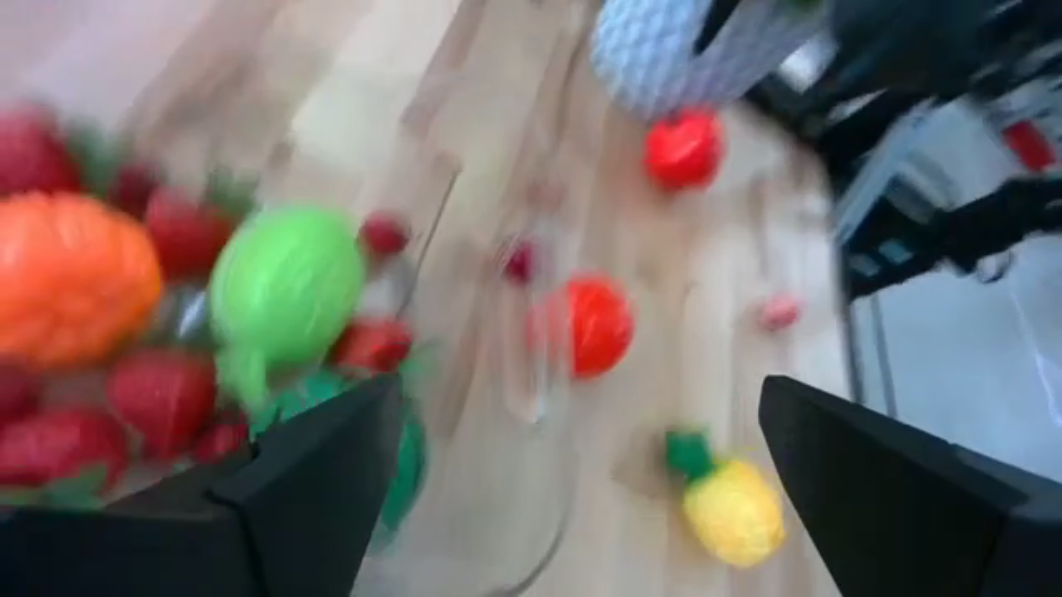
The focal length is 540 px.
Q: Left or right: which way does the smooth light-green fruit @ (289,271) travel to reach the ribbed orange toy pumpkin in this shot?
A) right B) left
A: B
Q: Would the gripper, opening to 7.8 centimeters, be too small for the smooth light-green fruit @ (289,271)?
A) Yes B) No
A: B
